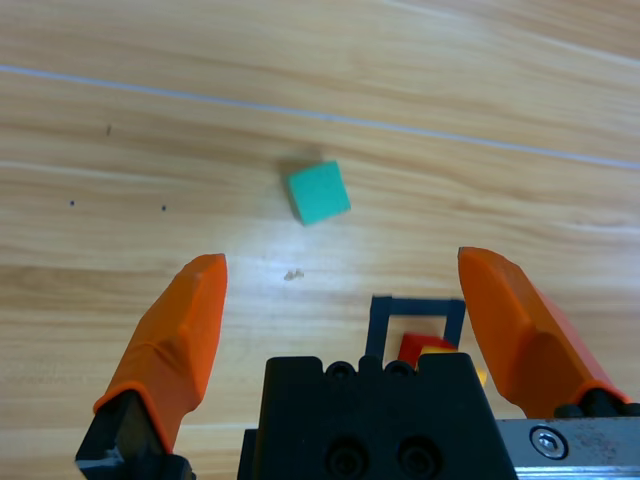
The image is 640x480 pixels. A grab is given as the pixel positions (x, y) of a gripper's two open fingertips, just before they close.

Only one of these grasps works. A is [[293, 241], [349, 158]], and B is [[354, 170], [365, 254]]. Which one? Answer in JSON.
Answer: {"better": "A", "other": "slips"}

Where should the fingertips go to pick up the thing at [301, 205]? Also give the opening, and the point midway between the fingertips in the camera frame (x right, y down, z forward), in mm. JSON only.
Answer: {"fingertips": [[277, 204], [346, 178]], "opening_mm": 62, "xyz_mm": [-6, -43, 329]}

